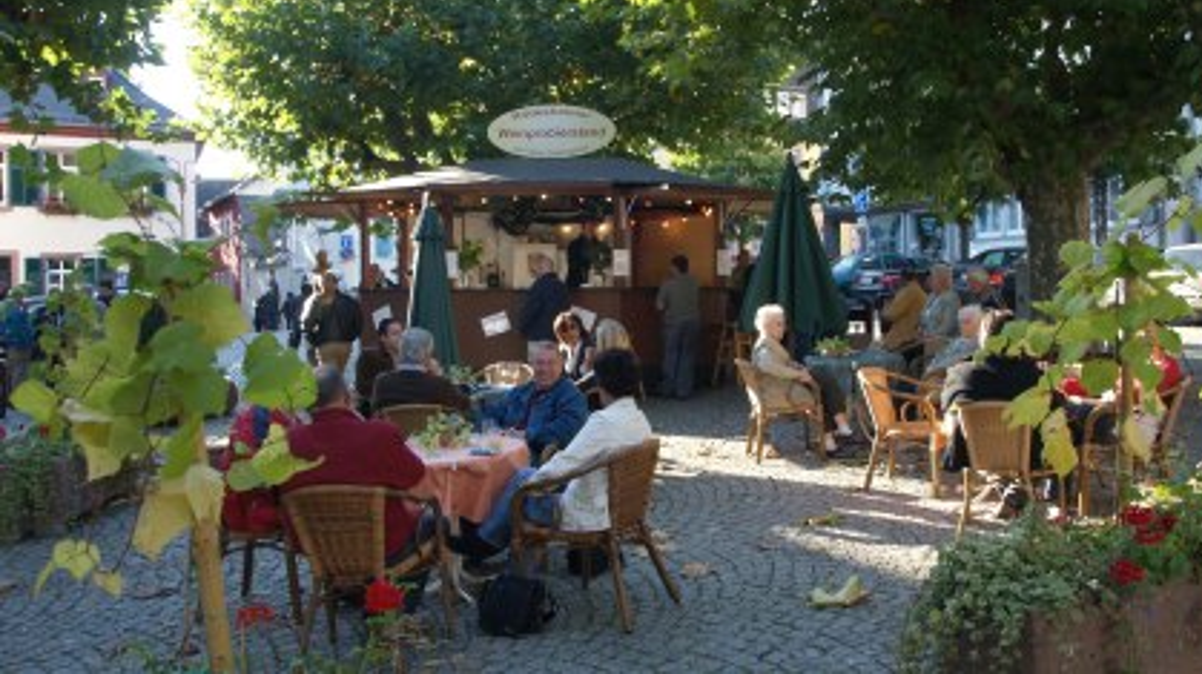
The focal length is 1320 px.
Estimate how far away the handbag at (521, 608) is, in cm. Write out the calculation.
Edges: (476, 606), (557, 606)
True size: about 34.8 cm
Apparent size = 557 - 476 = 81 px
Distance = focal length * true size / apparent size = 1320 * 34.8 / 81 = 567.1 cm
